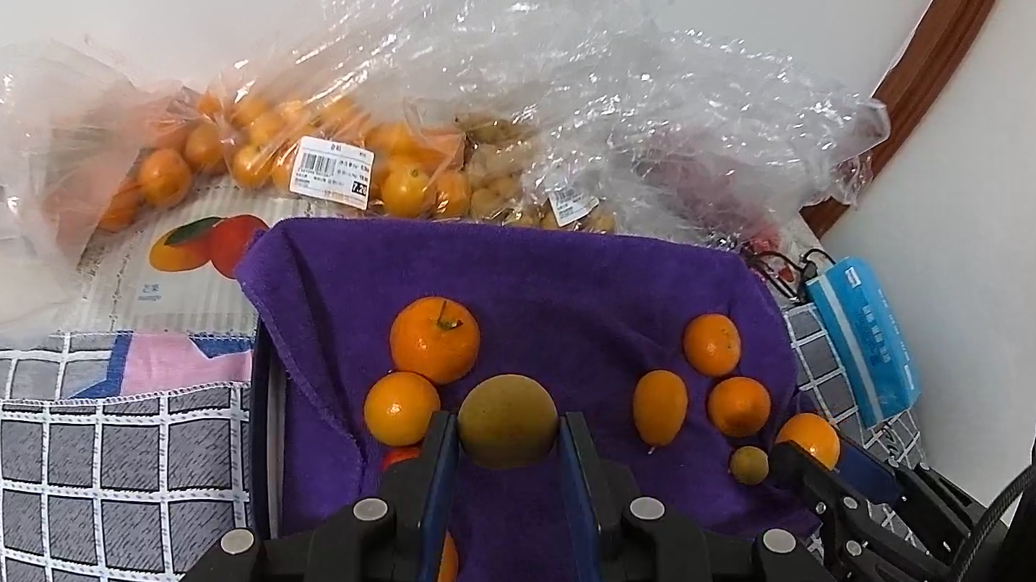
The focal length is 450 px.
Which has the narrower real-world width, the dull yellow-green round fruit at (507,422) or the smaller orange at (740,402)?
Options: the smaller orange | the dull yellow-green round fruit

the dull yellow-green round fruit

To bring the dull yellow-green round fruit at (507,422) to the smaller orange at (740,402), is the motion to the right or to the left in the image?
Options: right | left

right

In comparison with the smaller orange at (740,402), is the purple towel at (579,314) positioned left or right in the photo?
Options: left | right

left

